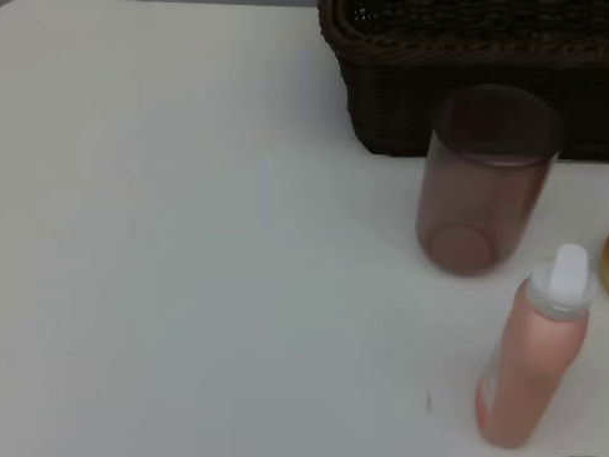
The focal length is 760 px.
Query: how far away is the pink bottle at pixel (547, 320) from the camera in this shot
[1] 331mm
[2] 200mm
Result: [1]
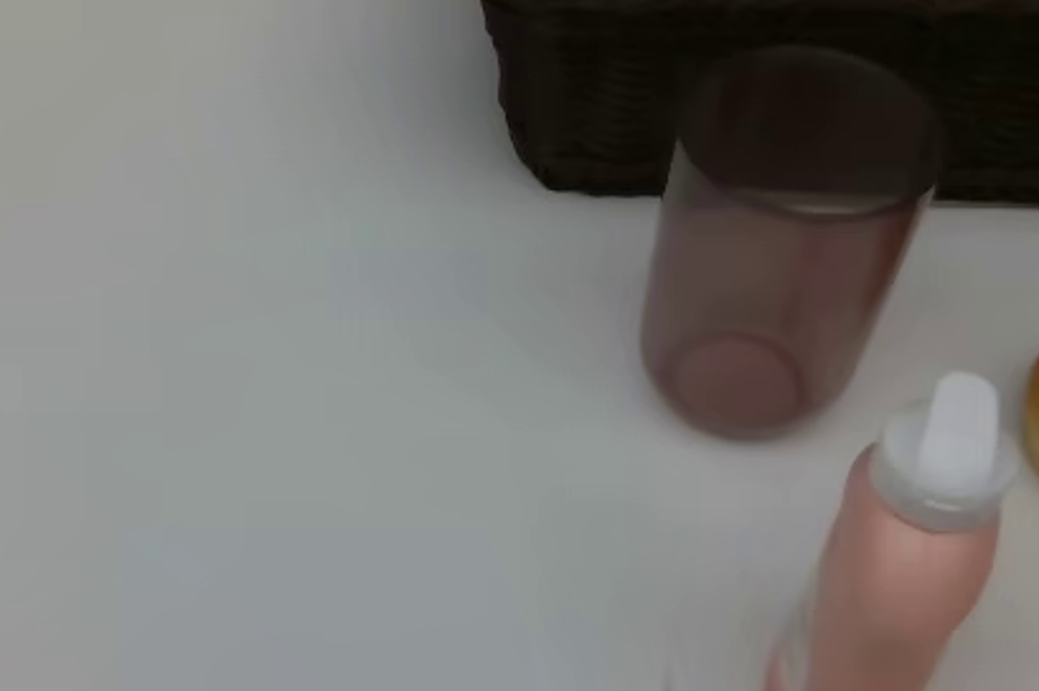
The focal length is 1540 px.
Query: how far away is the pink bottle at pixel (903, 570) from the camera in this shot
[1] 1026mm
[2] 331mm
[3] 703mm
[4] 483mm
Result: [2]
